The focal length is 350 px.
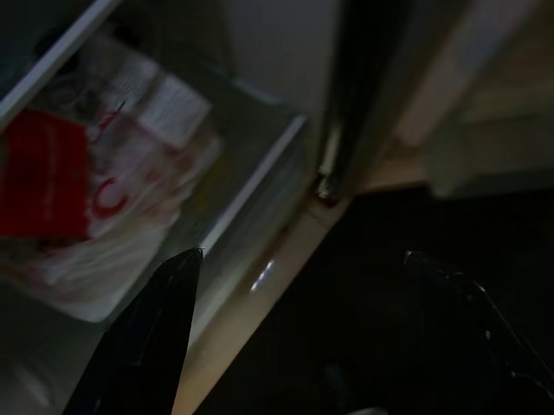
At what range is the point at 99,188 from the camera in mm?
326

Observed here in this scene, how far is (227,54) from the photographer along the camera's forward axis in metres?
0.426

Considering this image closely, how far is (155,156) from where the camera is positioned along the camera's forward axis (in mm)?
344

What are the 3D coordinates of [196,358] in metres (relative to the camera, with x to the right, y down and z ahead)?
(-0.167, 0.306, 0.698)

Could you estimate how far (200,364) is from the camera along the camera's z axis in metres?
0.696

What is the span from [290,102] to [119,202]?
0.231 meters

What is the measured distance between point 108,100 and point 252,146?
0.169 meters

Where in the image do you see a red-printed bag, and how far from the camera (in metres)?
(94,199), 0.325 metres

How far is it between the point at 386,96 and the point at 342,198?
1.348 feet

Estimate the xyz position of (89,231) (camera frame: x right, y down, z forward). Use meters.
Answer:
(-0.177, 0.025, 0.327)

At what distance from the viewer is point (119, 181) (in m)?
0.328

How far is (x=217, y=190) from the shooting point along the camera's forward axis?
43.4cm

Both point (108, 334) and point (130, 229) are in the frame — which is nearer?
point (108, 334)

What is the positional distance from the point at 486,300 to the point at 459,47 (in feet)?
0.747

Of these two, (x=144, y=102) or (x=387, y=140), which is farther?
(x=387, y=140)

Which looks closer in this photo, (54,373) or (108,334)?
(108,334)

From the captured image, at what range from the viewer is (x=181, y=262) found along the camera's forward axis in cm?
9.6

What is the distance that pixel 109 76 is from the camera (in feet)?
1.127
